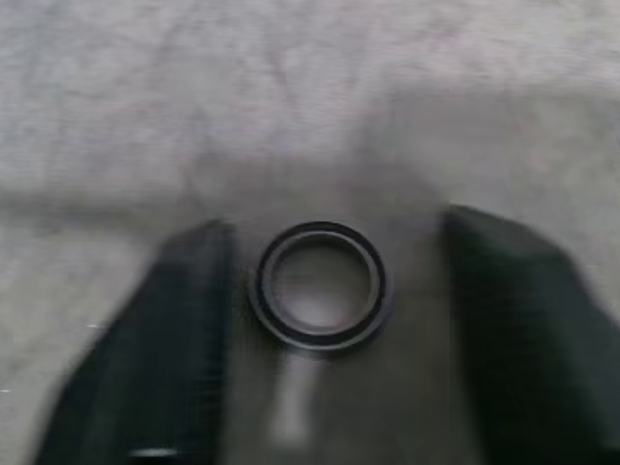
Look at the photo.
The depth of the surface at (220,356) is 8.3 cm.
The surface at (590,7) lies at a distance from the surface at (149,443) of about 10.7 cm.
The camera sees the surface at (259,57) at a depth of 11.5 cm.
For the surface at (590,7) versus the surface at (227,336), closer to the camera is the surface at (227,336).
